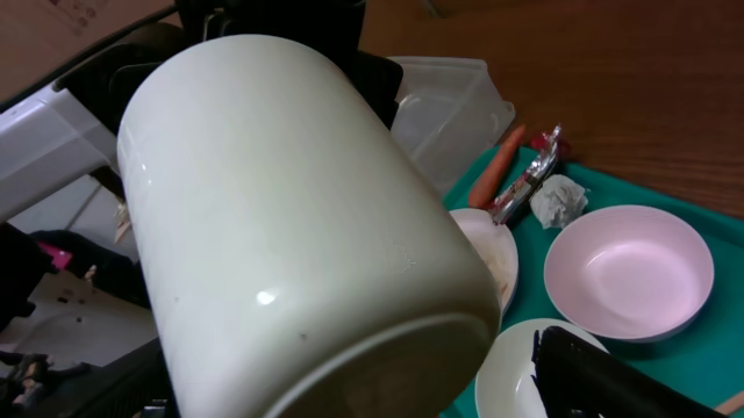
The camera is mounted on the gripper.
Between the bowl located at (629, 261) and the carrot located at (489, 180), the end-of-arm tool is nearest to the bowl.
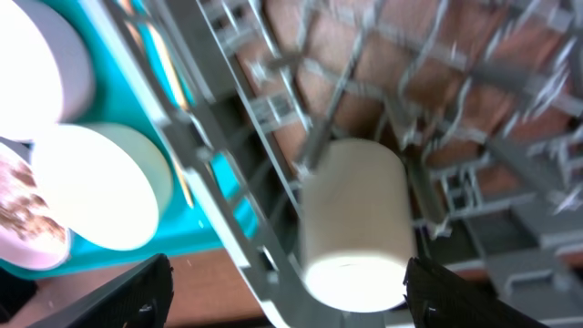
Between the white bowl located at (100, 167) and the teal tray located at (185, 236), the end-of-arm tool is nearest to the white bowl.
